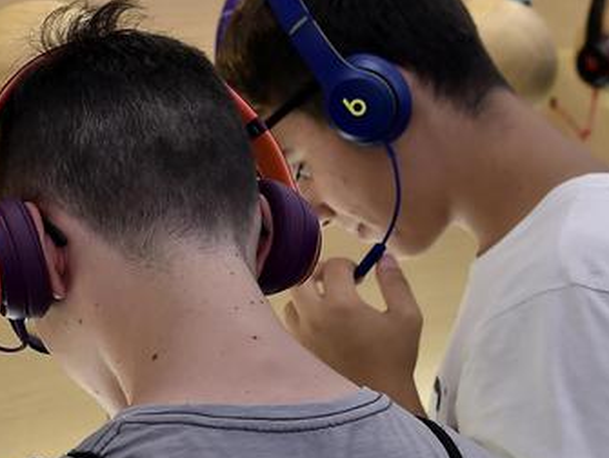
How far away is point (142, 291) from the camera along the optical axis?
678mm

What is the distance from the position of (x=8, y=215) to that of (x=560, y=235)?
0.46 metres

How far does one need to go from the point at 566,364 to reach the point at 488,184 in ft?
0.80

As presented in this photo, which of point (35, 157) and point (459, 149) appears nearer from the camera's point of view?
point (35, 157)

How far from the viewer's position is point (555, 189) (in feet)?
3.61

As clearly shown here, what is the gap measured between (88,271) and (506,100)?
0.57m

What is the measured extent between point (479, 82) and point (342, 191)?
14 cm

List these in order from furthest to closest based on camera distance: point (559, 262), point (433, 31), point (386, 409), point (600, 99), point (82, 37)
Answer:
point (600, 99) → point (433, 31) → point (559, 262) → point (82, 37) → point (386, 409)

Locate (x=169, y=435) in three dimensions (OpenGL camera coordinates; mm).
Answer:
(-59, -90, -608)

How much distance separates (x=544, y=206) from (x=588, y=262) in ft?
0.36

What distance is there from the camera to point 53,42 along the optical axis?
840mm

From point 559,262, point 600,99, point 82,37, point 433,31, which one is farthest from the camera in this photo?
point 600,99

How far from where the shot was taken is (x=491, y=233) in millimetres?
1159

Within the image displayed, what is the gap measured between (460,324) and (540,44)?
54 cm

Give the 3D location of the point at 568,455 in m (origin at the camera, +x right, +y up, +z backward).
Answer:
(0.17, -0.15, -0.93)

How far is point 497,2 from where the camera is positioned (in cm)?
157

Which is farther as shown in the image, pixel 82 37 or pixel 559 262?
pixel 559 262

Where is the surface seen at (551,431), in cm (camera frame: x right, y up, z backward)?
(16, -13, -94)

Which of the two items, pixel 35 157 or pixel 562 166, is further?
pixel 562 166

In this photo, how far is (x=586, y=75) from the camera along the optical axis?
1841 millimetres

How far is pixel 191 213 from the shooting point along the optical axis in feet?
2.28

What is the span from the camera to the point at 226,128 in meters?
0.74

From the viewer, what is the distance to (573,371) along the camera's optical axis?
95 centimetres
